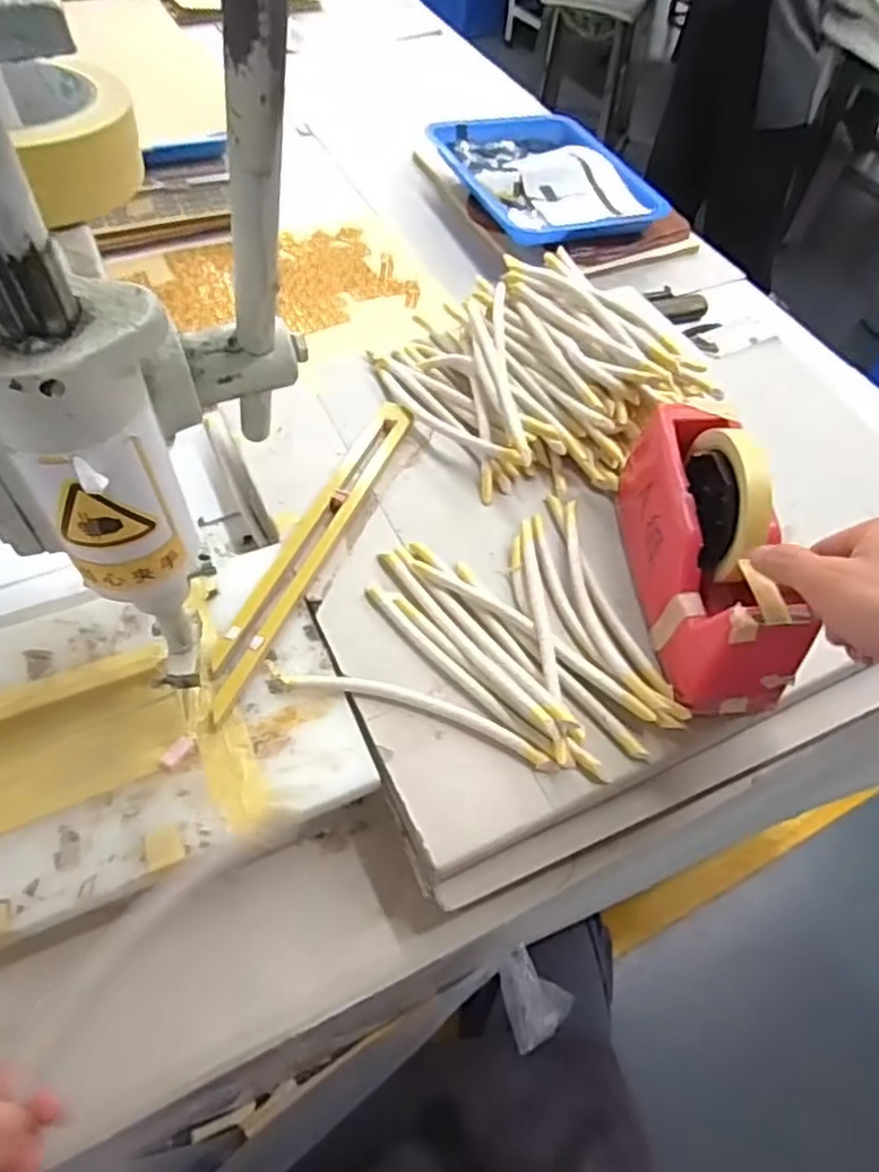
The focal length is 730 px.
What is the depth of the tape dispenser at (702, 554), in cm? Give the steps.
Opposite edges: (660, 403), (764, 711)
True size ≈ 21.5 cm
Size in pixels = √((764 - 660)² + (711 - 403)²) = 325 px
Depth = focal length × true size / size in pixels = 730 × 21.5 / 325 = 48.3 cm
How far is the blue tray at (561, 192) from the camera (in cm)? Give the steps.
Opposite edges: (427, 129), (671, 212)
True size ≈ 32.3 cm
Size in pixels = √((671 - 427)² + (212 - 129)²) = 258 px
Depth = focal length × true size / size in pixels = 730 × 32.3 / 258 = 91.4 cm
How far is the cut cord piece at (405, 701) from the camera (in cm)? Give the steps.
Opposite edges: (272, 674), (556, 764)
True size ≈ 19.3 cm
Size in pixels = √((556 - 272)² + (764 - 674)²) = 298 px
Depth = focal length × true size / size in pixels = 730 × 19.3 / 298 = 47.3 cm
